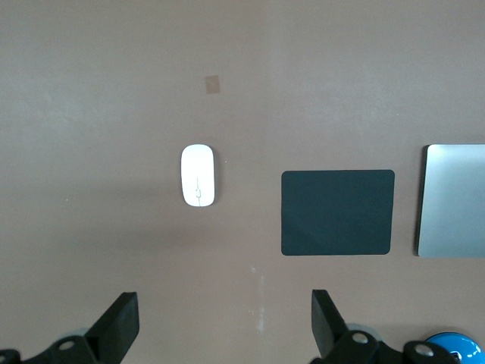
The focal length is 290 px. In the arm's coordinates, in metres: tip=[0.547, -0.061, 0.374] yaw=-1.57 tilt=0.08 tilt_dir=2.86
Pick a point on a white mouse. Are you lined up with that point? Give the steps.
White mouse: pixel (198, 155)
Where the gripper would land: (244, 184)
Offset right in the image ≈ -0.081 m
Offset up in the image ≈ 0.055 m
Image right, in the arm's axes = (cos(yaw), sin(yaw)) = (cos(-1.57), sin(-1.57)) = (0.001, -1.000)
Image up, in the arm's axes = (-sin(yaw), cos(yaw)) = (1.000, 0.001)
Move = offset right * image right + offset up * image up = -0.081 * (0.001, -1.000) + 0.055 * (1.000, 0.001) = (0.055, 0.081) m
New position = tip + move = (0.547, -0.061) + (0.055, 0.081) = (0.602, 0.020) m
Distance to move = sqrt(0.055^2 + 0.081^2) = 0.098 m
Lined up (within 0.02 m)? 0.098 >= 0.02, so no
